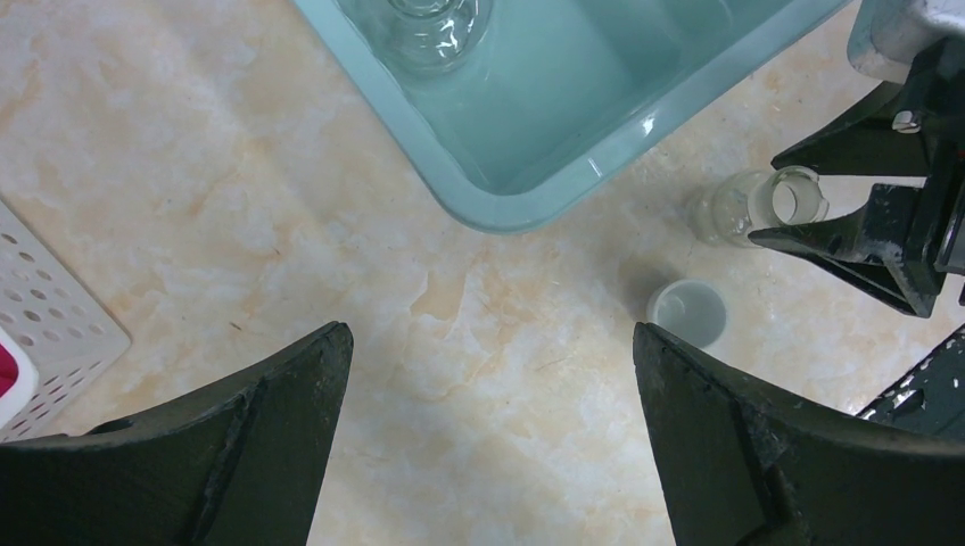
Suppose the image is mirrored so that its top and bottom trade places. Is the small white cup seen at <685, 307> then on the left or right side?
Right.
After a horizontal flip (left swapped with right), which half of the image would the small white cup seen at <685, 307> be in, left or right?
Left.
